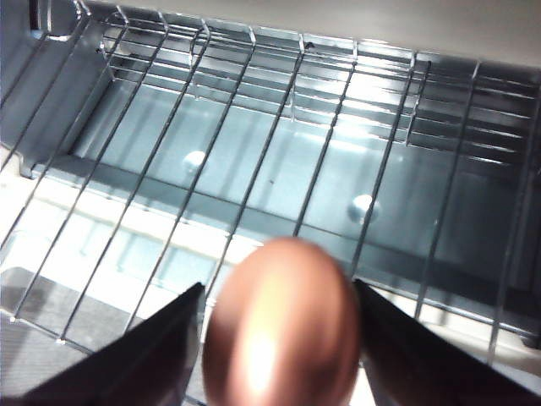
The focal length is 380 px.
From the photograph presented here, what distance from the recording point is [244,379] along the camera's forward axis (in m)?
0.094

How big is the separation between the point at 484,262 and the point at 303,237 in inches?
3.39

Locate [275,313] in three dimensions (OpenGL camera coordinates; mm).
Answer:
(0, -29, -99)

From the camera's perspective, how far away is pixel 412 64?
0.206 m

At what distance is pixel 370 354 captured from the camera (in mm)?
101

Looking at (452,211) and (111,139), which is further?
(111,139)

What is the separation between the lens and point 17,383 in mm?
215

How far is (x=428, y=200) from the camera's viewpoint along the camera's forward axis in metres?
0.193

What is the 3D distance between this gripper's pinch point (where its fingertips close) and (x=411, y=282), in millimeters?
74

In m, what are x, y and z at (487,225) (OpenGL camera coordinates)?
(0.102, -0.011, -0.186)

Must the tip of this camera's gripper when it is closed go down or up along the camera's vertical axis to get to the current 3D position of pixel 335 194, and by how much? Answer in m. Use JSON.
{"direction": "up", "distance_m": 0.033}

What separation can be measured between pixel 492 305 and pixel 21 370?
0.250 metres

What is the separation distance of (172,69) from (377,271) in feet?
0.600

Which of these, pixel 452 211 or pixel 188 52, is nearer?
pixel 452 211

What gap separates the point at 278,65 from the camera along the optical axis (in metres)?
0.232

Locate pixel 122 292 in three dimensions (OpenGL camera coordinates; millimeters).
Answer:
(-91, -53, -224)

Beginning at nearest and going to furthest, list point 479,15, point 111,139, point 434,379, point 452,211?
1. point 434,379
2. point 479,15
3. point 452,211
4. point 111,139

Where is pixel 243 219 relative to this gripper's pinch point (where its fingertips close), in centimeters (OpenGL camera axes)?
(-1.9, 2.0, -7.5)

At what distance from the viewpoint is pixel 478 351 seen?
15.3 cm

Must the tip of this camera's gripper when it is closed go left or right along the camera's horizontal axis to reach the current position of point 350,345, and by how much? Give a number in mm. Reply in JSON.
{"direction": "right", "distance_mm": 18}

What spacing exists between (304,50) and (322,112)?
36mm

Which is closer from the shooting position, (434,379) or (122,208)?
(434,379)

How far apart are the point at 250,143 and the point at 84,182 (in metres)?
0.093

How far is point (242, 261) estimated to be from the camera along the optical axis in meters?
0.120

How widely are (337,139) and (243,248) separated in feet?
0.267

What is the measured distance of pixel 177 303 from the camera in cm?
10.5

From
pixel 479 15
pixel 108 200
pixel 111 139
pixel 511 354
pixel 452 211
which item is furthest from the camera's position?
pixel 111 139
